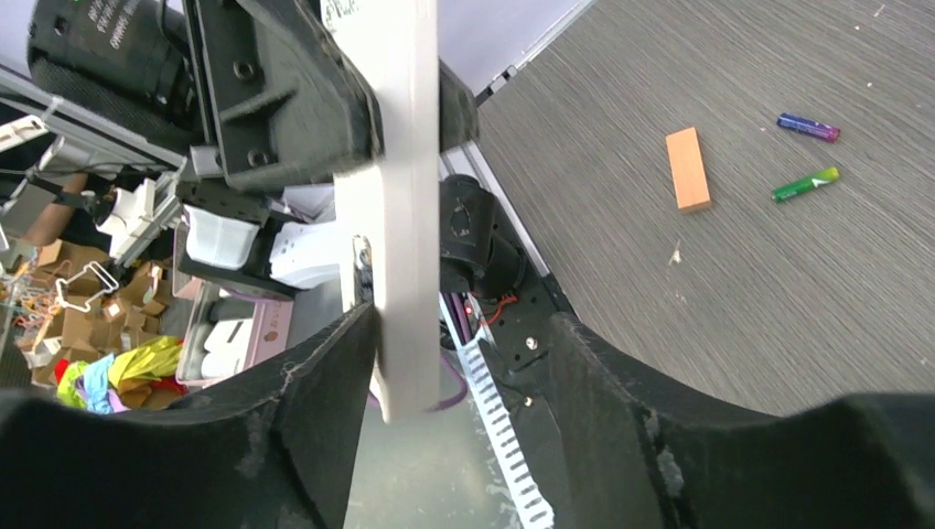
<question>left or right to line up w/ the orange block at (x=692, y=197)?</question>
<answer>right</answer>
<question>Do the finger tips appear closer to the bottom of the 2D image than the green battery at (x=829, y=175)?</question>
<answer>yes</answer>
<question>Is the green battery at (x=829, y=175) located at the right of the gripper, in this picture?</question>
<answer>yes</answer>
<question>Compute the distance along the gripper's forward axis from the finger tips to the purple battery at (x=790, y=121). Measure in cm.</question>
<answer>roughly 24.8 centimeters</answer>
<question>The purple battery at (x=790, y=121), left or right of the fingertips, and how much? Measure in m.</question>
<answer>0.258 meters to the right</answer>
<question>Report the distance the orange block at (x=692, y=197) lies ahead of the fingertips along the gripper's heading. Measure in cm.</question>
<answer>roughly 21.5 centimeters</answer>
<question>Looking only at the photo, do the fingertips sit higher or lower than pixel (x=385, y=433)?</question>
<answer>higher</answer>
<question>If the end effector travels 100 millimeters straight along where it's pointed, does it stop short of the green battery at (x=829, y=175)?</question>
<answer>yes</answer>
